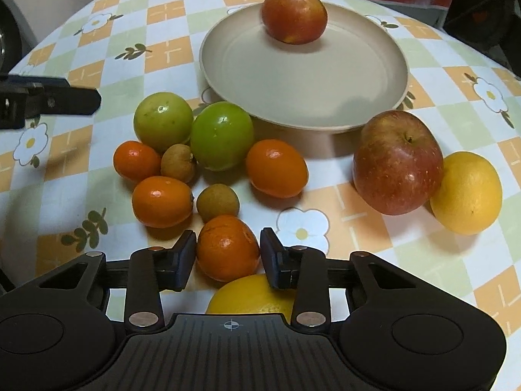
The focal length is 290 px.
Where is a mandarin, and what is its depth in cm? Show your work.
Position in the image: (278, 170)
Edge pixels: (247, 154), (306, 183)
Apparent span = sqrt((306 - 247)**2 + (183 - 154)**2) = 66 px
Real span ~ 4.4 cm
Distance = focal length * real span / apparent span = 290 * 4.4 / 66 = 19.3 cm
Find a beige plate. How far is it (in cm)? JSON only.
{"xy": [331, 84], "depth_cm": 24.3}
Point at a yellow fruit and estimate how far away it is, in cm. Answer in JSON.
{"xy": [466, 202], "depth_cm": 13.1}
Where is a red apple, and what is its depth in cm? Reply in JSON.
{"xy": [398, 166], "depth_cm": 14.2}
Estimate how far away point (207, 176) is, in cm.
21.7
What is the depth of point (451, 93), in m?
0.226
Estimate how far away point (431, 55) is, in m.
0.258
